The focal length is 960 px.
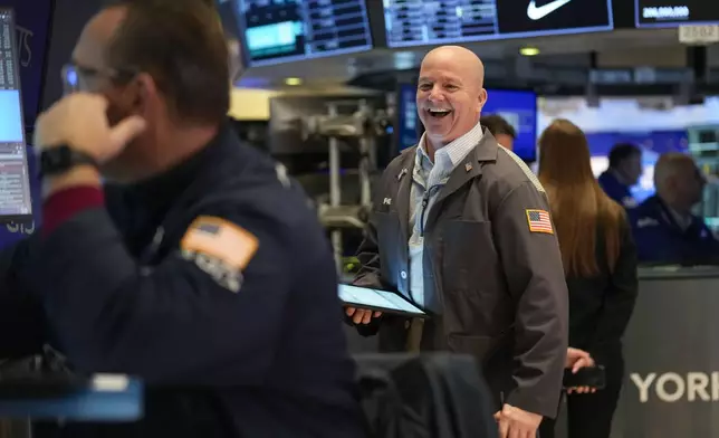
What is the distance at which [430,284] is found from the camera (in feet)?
8.26

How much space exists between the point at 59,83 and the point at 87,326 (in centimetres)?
198

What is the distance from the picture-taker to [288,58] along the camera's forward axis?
226 inches

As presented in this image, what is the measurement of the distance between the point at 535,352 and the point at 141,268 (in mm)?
1472

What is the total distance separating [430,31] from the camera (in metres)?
5.21

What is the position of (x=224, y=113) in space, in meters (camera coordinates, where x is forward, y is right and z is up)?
(1.22, -0.17, 0.13)

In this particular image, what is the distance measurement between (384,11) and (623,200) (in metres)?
1.90

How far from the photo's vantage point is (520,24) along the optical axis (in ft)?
16.4

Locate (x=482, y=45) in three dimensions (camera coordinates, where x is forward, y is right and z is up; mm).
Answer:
(5164, 663, 933)

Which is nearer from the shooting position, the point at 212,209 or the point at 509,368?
the point at 212,209

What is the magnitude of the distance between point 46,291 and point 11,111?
63.3 inches

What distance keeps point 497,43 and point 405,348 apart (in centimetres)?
287

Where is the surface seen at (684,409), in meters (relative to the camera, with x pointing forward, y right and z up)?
(4.20, 1.42, -0.83)

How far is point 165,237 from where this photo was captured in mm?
1199

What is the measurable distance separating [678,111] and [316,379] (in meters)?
6.44

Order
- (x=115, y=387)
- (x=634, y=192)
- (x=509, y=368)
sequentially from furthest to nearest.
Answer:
(x=634, y=192) → (x=509, y=368) → (x=115, y=387)

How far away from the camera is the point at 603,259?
3.75 meters

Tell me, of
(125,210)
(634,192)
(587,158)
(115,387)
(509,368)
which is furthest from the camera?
(634,192)

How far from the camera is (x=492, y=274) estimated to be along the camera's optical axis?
2.48 metres

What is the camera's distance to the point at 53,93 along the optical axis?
2887mm

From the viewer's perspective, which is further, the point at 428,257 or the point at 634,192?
the point at 634,192

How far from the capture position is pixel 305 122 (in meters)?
5.50
